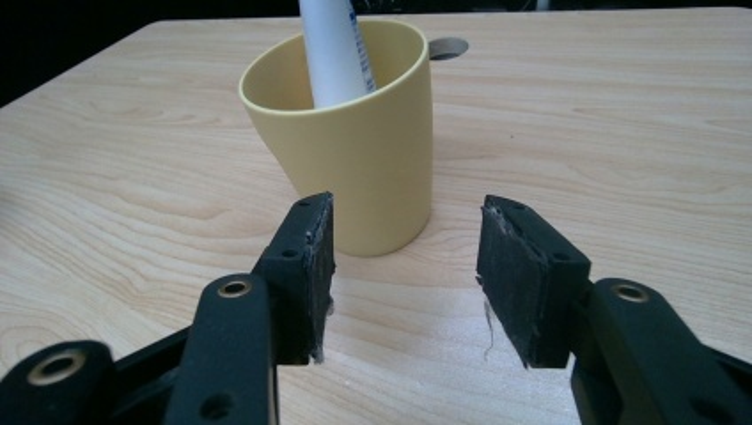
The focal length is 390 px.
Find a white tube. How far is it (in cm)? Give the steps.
Position in the image: (332, 48)
Edge pixels: (305, 55), (363, 46)
Span in pixels = √((363 - 305)² + (55 - 46)²) = 59 px
Physical span ≈ 2.6 cm
Distance = focal length · physical span / span in pixels = 390 · 2.6 / 59 = 17.2 cm
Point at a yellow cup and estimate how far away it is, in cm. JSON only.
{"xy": [355, 140], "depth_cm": 15.2}
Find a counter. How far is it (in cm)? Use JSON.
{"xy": [621, 114], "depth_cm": 26.1}
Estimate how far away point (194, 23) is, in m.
0.598
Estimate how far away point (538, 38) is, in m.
0.357
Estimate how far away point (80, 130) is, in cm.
41.4
